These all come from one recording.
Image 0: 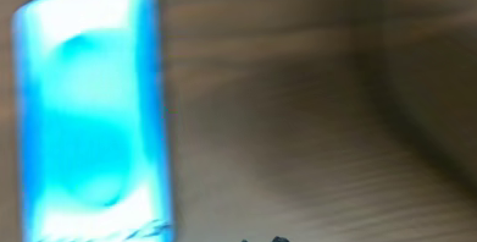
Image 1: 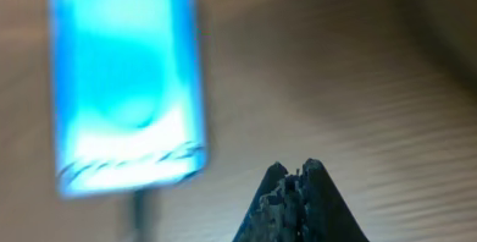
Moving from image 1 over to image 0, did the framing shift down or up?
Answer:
Up
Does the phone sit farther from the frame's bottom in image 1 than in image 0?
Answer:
Yes
